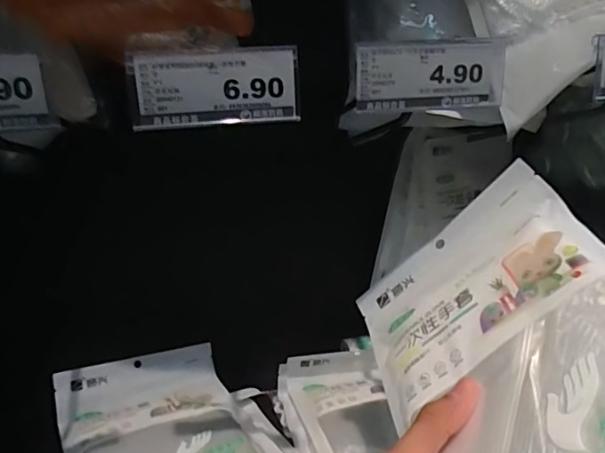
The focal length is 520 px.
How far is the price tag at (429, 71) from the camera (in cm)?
33.8
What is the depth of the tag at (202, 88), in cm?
30.9
